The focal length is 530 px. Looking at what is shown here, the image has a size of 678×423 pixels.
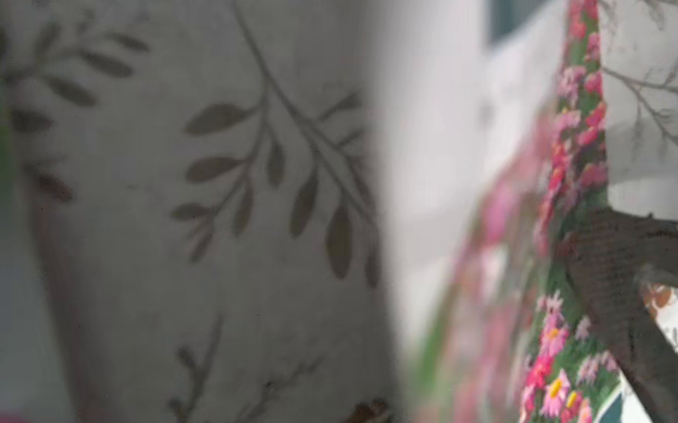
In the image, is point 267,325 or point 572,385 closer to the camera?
point 267,325

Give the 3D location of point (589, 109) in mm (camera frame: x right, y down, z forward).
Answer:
(54, -21, 106)

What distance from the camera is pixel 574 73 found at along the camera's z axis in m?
0.102

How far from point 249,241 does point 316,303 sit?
1.5 centimetres

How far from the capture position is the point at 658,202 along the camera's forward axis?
130 millimetres

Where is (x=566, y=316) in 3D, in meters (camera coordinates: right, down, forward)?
(0.053, 0.023, 0.115)

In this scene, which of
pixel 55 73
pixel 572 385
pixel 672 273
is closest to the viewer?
pixel 55 73

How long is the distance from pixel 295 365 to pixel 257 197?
26mm

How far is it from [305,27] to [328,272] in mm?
34

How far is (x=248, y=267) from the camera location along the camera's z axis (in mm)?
80

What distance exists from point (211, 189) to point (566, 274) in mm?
77

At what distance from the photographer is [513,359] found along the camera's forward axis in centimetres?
10.9

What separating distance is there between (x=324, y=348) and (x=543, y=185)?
5.3 centimetres

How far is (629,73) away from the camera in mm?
112

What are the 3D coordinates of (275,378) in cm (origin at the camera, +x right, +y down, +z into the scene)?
(-0.8, 2.4, 8.6)

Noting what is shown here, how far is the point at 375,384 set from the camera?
0.095 meters

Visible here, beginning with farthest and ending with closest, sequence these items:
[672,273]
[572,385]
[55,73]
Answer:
[572,385] → [672,273] → [55,73]

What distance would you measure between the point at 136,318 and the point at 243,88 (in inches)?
1.18

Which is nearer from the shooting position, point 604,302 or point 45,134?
point 45,134

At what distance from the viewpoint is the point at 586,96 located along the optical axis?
105 mm

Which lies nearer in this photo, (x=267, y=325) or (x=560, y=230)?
(x=267, y=325)

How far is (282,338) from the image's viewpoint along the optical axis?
8.5 centimetres

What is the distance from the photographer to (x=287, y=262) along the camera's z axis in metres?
0.083
